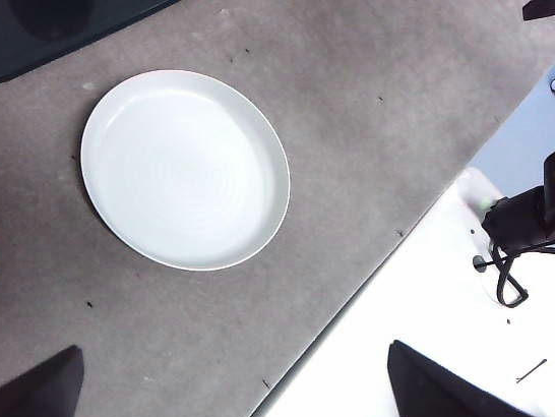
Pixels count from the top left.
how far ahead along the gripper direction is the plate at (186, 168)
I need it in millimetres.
307
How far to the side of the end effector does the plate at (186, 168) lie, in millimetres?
left 47
